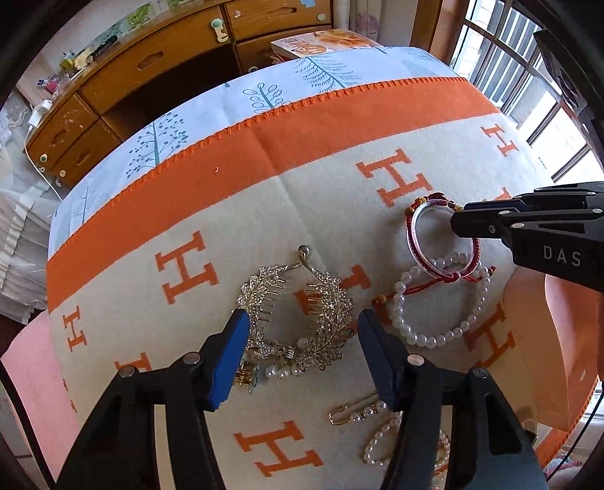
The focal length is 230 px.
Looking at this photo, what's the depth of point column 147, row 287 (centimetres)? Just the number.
15
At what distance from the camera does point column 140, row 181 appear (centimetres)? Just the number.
18
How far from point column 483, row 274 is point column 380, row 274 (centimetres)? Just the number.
8
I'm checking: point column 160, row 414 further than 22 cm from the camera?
no
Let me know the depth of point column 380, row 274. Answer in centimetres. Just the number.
14
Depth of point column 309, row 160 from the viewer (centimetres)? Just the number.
17
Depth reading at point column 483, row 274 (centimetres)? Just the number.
13
